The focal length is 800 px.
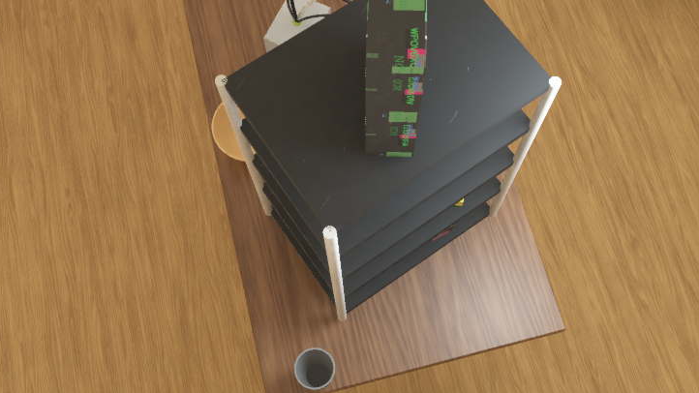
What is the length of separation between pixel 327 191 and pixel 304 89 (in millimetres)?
144

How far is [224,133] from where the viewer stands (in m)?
1.608

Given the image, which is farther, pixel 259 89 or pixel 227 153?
pixel 227 153

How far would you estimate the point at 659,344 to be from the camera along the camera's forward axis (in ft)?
7.869

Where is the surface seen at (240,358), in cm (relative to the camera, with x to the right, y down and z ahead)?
(-32.6, 48.5, 240.9)

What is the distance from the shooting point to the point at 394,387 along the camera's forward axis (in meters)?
2.372

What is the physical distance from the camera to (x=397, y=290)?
1520 millimetres

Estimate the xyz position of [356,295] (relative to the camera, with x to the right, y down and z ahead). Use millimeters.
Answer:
(13, 186, 1502)

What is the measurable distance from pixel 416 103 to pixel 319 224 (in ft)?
1.043

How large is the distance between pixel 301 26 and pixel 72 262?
1.302m

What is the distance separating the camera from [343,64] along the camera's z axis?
1.055m

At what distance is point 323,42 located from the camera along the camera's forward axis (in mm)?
1066

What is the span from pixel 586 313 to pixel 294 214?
1451 mm

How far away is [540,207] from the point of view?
8.353 feet

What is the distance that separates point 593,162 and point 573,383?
715 mm

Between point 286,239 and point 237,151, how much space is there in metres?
0.207

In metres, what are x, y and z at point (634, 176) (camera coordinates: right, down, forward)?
(0.919, -0.064, 2.574)

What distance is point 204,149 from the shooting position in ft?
8.640

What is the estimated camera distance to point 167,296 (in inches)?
97.45
